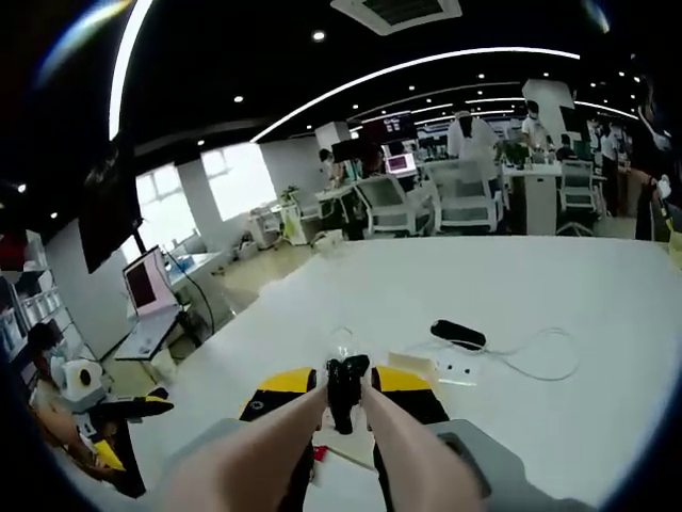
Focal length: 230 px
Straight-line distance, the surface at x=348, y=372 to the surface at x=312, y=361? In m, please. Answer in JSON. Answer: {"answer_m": 0.38}
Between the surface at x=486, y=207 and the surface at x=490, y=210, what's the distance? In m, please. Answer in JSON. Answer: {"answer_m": 0.04}
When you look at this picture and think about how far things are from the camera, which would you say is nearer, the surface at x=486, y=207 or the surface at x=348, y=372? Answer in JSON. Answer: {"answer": "surface at x=348, y=372"}
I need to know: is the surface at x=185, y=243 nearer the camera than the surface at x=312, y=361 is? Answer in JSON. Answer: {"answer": false}
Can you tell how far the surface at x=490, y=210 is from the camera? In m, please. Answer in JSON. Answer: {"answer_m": 1.33}
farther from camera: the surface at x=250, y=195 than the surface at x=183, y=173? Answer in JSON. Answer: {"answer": true}
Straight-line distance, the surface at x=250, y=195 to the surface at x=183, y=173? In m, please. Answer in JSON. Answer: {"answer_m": 1.80}
